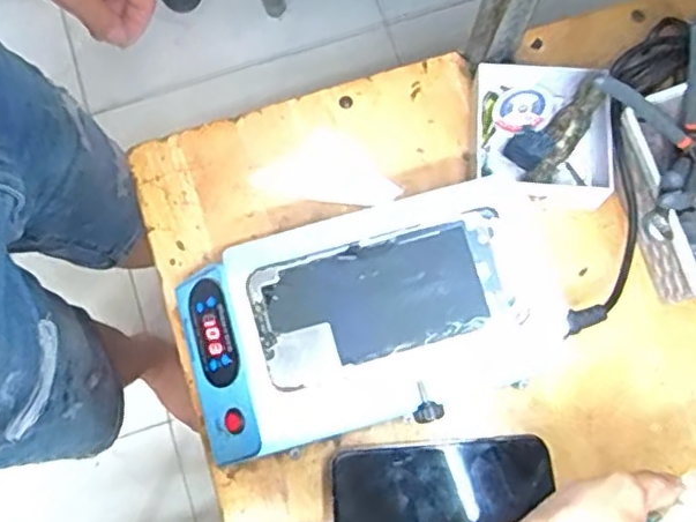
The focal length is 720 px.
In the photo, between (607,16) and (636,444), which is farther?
(607,16)

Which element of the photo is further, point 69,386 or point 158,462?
point 158,462

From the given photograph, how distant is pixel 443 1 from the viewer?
4.676 feet

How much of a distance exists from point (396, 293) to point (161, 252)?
0.784 feet

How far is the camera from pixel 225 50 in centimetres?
144.1

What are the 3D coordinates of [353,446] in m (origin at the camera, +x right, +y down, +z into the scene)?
(0.004, 0.138, 0.537)

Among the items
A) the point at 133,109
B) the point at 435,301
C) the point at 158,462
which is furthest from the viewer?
the point at 133,109

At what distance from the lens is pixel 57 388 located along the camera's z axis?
61.9 centimetres

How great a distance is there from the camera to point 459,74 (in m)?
0.608

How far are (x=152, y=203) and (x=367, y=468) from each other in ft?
0.891

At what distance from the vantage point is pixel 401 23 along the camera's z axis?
1429mm

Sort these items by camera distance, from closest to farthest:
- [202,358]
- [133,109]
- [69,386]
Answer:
1. [202,358]
2. [69,386]
3. [133,109]

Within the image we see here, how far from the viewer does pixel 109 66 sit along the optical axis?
4.644 feet

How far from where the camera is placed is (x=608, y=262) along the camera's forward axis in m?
0.565

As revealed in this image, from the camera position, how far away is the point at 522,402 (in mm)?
540

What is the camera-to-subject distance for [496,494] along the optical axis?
51.0 cm

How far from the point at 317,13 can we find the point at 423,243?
1147 mm

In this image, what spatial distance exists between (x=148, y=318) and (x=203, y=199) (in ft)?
2.494

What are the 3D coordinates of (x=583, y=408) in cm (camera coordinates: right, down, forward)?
(17.6, 11.0, 53.7)

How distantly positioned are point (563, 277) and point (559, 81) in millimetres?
155

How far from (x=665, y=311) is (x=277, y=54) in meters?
1.082

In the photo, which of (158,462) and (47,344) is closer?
(47,344)

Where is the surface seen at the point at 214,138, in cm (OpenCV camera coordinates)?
(-11.2, -10.3, 60.0)
